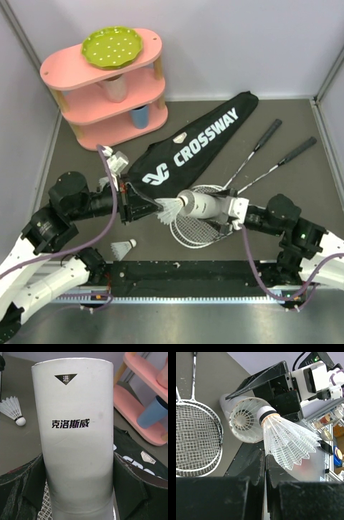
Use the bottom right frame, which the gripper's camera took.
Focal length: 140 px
depth of point (324, 477) relative to point (224, 457), how much more
(in centimetres) A rough figure will do. Just the number. 29
depth from camera for the nested shuttlecock at (245, 418)
(in centimetres) A rough figure will do. Just the number. 21
Hey, which is nearer the camera, point (333, 465) or point (186, 361)? point (186, 361)
Looking at this photo, is point (244, 359) farther from the camera than point (252, 460)? True or false? True
Find the distance between point (248, 357) and the camera. (in centimetres) A rough figure will do. Just the number. 74
